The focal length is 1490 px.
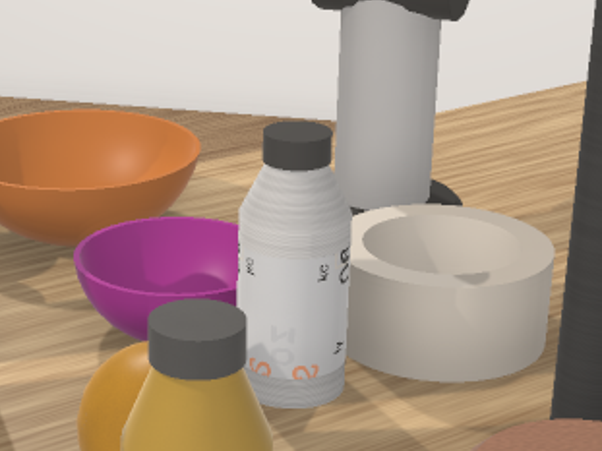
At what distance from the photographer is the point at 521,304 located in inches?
27.57

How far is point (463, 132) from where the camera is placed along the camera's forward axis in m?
1.05

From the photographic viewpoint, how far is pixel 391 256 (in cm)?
77.0

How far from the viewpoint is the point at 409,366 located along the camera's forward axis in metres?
0.70

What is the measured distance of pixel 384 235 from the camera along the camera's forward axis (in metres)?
0.76

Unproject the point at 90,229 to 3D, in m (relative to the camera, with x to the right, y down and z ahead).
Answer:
(-0.115, 0.002, 0.808)

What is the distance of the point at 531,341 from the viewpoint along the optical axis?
0.72m

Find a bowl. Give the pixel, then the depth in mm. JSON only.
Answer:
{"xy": [157, 268], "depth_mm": 774}

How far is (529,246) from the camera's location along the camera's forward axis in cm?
73.2

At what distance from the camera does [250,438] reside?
0.45 m
